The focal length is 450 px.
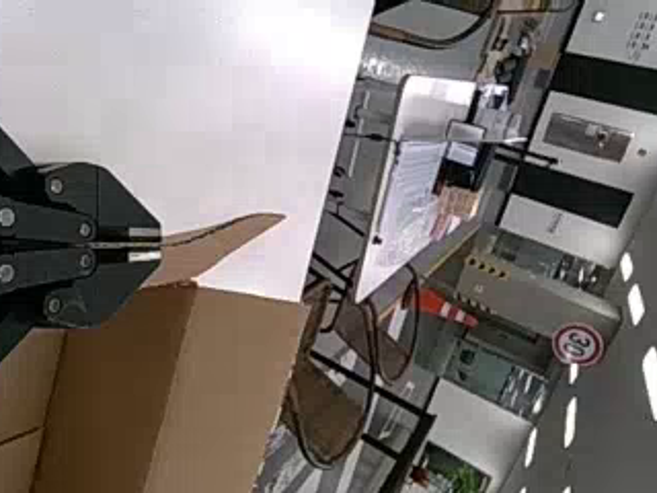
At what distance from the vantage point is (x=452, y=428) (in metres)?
10.933

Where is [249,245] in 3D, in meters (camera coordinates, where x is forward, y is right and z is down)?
(0.478, -0.084, -0.001)

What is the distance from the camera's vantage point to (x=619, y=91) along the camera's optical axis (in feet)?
28.051

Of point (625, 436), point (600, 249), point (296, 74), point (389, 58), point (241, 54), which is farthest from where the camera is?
point (600, 249)

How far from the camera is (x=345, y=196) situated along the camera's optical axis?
2788 mm

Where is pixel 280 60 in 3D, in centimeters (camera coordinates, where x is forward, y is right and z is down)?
(40.5, -4.4, -17.0)

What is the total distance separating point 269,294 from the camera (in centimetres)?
55.5

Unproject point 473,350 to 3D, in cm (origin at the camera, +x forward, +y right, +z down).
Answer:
(1119.9, 367.7, 264.0)

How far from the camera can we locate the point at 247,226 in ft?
1.468

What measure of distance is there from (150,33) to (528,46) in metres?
5.274

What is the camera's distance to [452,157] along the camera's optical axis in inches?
53.42

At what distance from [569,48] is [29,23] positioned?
1074.5 cm

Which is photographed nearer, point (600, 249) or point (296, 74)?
point (296, 74)

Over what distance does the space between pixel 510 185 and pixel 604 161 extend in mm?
1918

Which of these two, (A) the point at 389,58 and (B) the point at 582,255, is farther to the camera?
(B) the point at 582,255

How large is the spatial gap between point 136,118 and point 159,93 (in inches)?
0.97

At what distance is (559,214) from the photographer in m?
9.632

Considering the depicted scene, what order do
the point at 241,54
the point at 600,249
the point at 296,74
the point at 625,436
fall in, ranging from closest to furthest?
the point at 241,54, the point at 296,74, the point at 625,436, the point at 600,249

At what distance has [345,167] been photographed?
237.9 centimetres

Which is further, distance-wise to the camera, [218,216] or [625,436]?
[625,436]

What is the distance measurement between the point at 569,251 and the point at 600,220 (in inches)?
35.42

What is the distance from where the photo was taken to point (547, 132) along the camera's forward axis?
9.406 m

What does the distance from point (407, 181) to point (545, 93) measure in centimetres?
974.7
